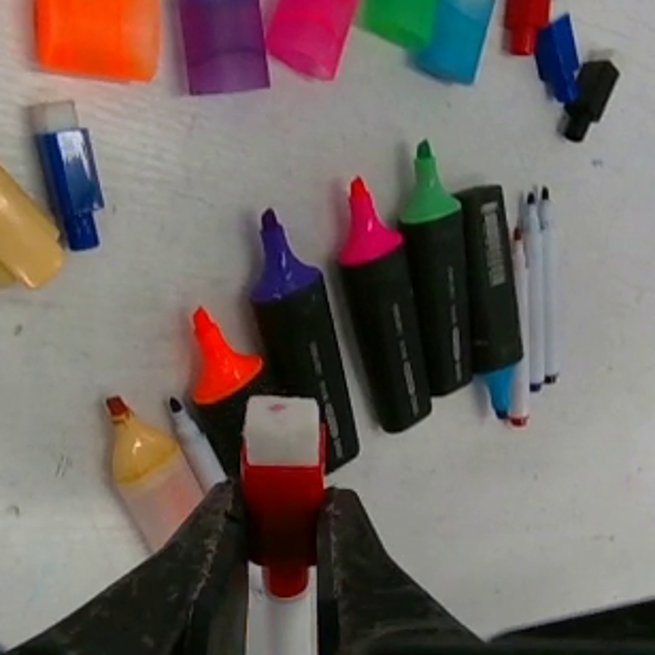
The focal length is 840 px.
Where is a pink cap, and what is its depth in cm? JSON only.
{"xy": [317, 1], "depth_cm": 26.1}
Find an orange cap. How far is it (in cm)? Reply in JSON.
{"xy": [94, 20], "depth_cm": 22.3}
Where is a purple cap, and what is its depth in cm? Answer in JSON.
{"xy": [217, 11], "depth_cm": 24.2}
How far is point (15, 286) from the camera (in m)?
0.240
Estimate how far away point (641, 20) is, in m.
0.372
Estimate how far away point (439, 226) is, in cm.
30.9
